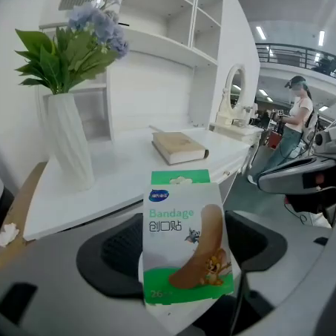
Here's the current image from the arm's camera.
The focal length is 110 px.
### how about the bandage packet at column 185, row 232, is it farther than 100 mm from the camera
No

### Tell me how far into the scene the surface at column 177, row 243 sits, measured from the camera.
It's roughly 77 mm from the lens.

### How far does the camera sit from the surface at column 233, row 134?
Close to 1000 mm.

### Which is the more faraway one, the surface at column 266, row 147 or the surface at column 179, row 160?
The surface at column 266, row 147 lies farther out.

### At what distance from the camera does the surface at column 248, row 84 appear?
Looks like 1257 mm.

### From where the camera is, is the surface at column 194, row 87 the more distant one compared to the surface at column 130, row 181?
Yes

